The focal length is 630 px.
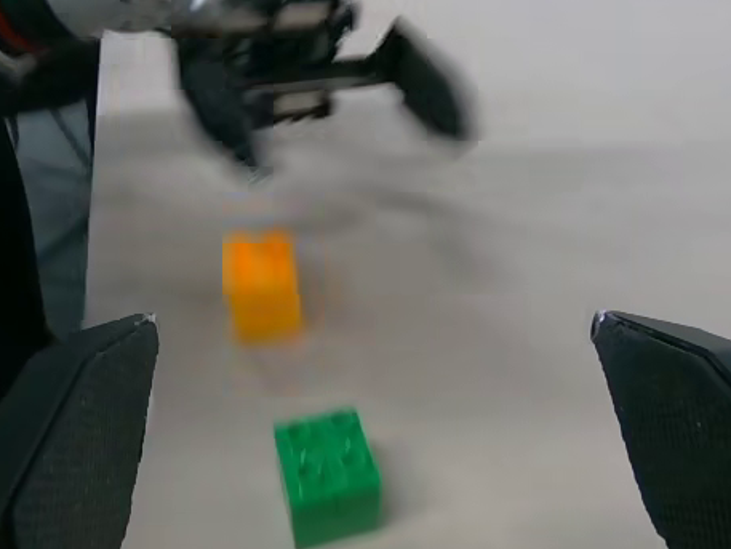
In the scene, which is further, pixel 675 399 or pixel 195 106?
pixel 195 106

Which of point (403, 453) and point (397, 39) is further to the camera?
point (397, 39)

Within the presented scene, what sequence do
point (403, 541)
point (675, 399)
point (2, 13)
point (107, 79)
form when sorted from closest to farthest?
point (675, 399) → point (403, 541) → point (2, 13) → point (107, 79)

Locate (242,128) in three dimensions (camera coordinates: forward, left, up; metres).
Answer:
(0.260, 0.051, 0.061)

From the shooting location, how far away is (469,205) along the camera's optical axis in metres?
0.36

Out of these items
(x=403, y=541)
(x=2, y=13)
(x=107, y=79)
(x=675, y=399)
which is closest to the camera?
(x=675, y=399)

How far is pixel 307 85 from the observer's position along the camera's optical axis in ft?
1.02

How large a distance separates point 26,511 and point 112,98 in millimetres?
462

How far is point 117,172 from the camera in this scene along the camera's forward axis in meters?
0.38

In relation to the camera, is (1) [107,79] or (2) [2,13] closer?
(2) [2,13]

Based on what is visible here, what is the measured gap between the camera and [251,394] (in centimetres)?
26.2

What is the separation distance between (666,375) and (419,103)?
24.2cm

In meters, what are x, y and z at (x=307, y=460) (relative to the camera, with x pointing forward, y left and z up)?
(0.202, 0.019, -0.059)

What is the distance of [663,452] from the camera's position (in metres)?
0.09

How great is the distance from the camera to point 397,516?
22.6 centimetres

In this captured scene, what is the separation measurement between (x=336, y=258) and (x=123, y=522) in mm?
247

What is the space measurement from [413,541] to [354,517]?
25 millimetres

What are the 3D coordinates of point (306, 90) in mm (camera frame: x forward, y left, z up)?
(315, 30, 92)

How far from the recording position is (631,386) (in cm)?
9.5

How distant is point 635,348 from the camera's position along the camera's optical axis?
9.4cm

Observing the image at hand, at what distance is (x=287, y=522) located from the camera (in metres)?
0.22

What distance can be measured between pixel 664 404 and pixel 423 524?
15.6 cm
